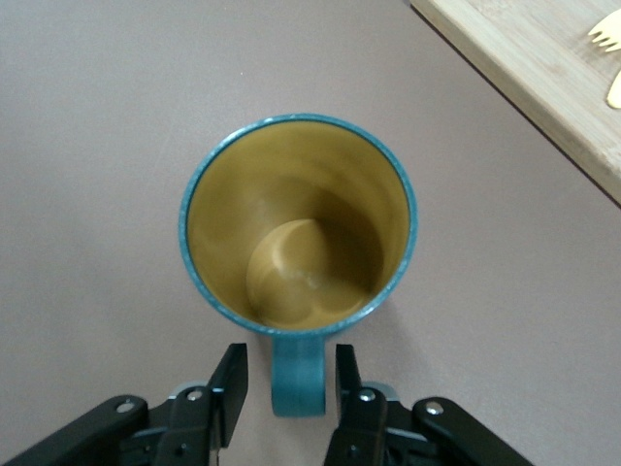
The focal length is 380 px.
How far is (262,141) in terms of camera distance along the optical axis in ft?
0.479

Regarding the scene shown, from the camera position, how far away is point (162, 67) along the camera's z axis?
0.280m

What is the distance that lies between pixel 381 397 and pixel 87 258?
19.8 centimetres

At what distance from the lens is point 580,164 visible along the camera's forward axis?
0.780ft

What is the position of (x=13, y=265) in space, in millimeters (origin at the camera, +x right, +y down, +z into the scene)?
(-184, 17, 228)

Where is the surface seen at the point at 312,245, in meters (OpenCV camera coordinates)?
(0.000, 0.005, 0.225)

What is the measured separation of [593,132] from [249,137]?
0.720 feet

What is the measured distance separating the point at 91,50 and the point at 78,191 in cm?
12.3

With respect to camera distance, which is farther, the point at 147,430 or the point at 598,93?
the point at 598,93

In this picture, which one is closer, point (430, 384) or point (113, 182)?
point (430, 384)

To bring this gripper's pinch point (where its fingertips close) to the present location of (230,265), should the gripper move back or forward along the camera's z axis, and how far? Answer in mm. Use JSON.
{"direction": "forward", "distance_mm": 20}

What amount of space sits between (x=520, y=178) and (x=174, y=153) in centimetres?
22.8

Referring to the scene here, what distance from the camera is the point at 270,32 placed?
289 millimetres

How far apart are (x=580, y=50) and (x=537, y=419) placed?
238mm

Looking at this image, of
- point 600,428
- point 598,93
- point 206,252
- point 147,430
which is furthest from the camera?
point 598,93

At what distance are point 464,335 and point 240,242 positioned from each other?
0.132 meters

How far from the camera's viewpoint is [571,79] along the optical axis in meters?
0.246

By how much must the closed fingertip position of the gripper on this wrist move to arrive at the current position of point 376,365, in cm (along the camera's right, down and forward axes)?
(4.5, 0.7, 3.9)

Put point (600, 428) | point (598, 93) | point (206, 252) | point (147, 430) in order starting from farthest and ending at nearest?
point (598, 93) > point (600, 428) > point (206, 252) > point (147, 430)

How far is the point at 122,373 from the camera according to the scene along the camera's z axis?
0.205 m

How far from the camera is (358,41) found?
28.3 centimetres

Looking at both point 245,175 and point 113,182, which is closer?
point 245,175

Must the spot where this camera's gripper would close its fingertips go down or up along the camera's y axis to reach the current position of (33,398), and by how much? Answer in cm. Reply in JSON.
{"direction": "down", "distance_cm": 2.5}

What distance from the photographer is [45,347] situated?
211 mm

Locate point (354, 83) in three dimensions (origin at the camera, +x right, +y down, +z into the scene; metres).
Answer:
(0.029, -0.110, 0.269)

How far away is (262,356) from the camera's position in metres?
0.206

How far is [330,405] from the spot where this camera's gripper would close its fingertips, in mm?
46
